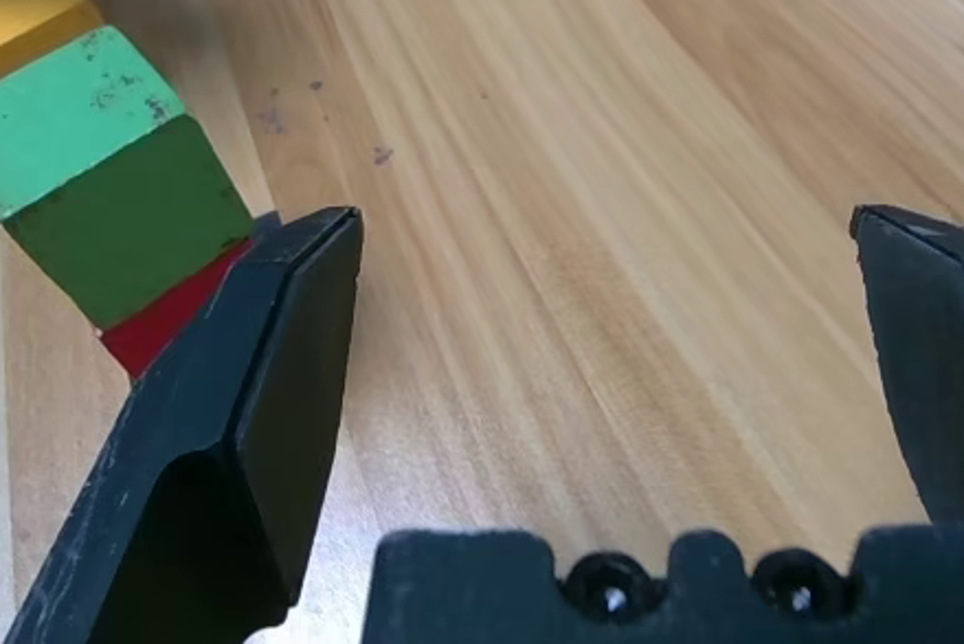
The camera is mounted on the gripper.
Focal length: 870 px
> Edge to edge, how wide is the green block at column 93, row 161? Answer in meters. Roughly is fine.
around 0.04 meters
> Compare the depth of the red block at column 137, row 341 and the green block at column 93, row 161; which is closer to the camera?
the green block
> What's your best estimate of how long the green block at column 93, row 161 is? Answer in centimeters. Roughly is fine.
around 6 centimeters
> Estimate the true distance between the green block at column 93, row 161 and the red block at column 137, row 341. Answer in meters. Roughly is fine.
around 0.05 meters
